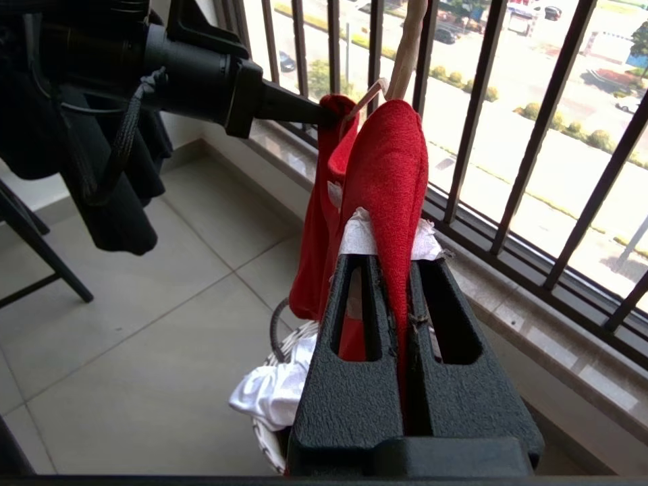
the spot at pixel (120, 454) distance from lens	40 in
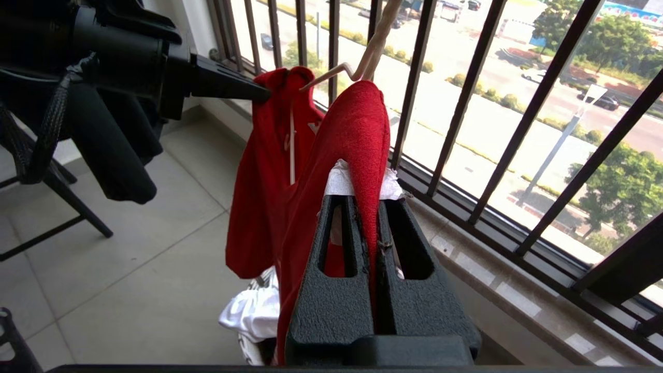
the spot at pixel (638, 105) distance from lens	20 in
